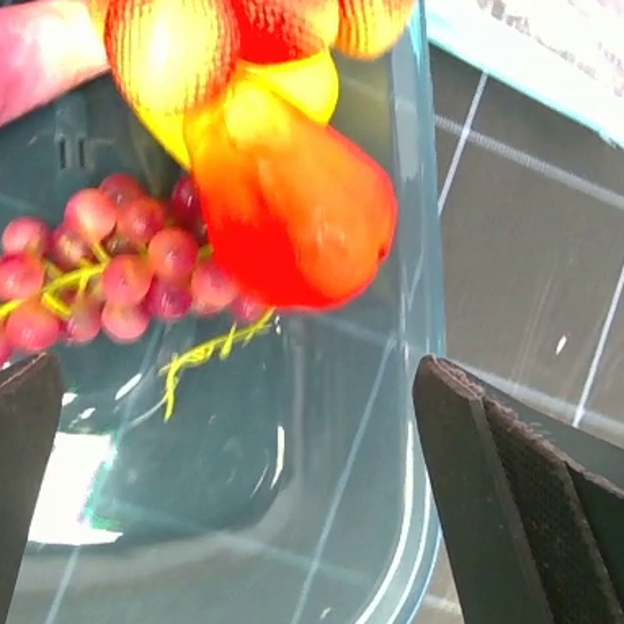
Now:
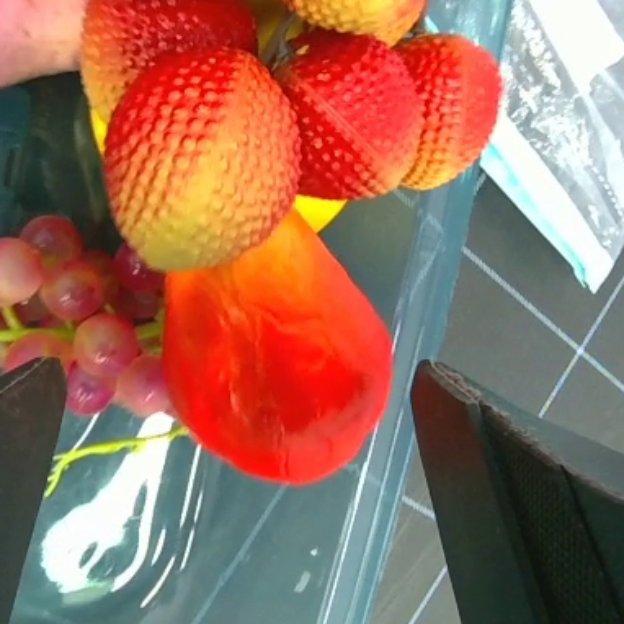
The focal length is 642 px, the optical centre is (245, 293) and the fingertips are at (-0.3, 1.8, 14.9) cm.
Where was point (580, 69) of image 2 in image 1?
out of view
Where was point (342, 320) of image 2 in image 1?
[325, 160]
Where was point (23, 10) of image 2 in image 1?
[60, 26]
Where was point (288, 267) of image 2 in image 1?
[272, 120]
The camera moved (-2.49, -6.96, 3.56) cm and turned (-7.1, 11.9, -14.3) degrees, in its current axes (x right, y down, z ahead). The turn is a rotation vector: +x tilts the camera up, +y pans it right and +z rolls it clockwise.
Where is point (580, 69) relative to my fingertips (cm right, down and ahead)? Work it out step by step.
Same point in image 1: out of view, so can't triangulate
Depth by eye ~ 26.2 cm
Right of the camera ~ 13.8 cm
Down from the camera ~ -9.3 cm
From the fingertips = (right, down, depth) - fingertips = (13.8, -9.3, 26.2) - (-0.3, 1.8, 14.9) = (14.1, -11.1, 11.3) cm
If I closed now, would that point be between the fingertips? no
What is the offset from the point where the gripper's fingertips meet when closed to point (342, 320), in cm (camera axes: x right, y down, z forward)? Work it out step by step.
Same point in image 1: (325, 160)
Lens distortion: small
Without the rotation = (325, 160) rotated by (7.1, -11.9, 14.3) degrees = (234, 85)
Parallax in y = 85 - 320 = -235 px
Pixels from centre = 85 - 293 = -208 px
Depth = (focal length * move down - pixels from centre * move ahead) / parallax = (642 * (-6.96) - (-208) * 3.56) / (-235) = (-4468.32 - (-740.48)) / (-235) = -3727.84 / (-235) = 15.9 cm
Right of the camera = (x - centre x) * depth / focal length = (342 - 245) * 15.9 / 642 = 2.4 cm
Down from the camera = (y - centre y) * depth / focal length = (320 - 293) * 15.9 / 642 = 0.7 cm
From the fingertips = (right, down, depth) - fingertips = (2.4, 0.7, 15.9) - (-0.3, 1.8, 14.9) = (2.7, -1.1, 1.0) cm
If I closed now, would that point be between the fingertips? maybe
